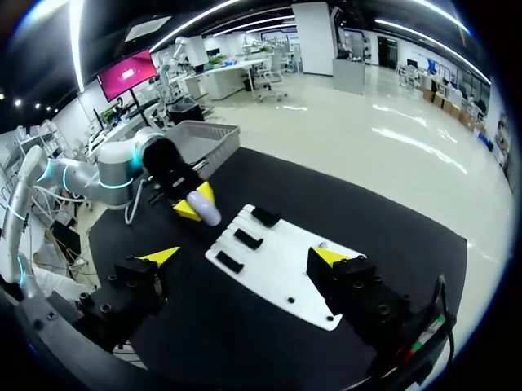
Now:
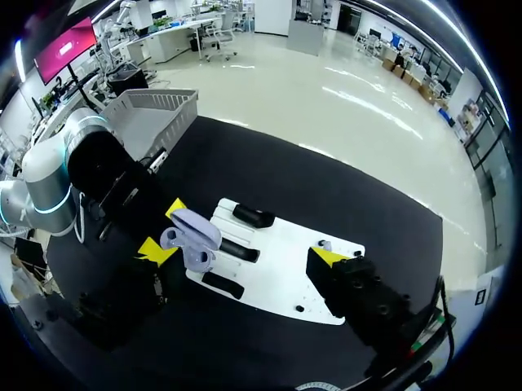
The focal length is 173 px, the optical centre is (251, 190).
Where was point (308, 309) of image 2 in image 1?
[299, 303]
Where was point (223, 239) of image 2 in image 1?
[238, 230]
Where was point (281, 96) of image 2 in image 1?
[328, 137]
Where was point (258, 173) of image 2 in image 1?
[279, 189]
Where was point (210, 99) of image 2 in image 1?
[262, 138]
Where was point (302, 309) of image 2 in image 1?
[293, 301]
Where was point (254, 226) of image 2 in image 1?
[267, 225]
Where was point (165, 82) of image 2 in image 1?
[221, 119]
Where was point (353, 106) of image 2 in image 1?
[395, 143]
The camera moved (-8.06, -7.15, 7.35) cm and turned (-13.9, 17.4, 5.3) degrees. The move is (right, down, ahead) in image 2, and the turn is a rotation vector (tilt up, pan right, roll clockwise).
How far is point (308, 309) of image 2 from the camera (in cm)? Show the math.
Match in image 1: (299, 303)
Lens distortion: too large to triangulate
Depth: about 22.5 cm
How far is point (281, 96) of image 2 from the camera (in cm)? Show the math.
Match in image 1: (328, 137)
Lens distortion: too large to triangulate
Depth: about 174.7 cm
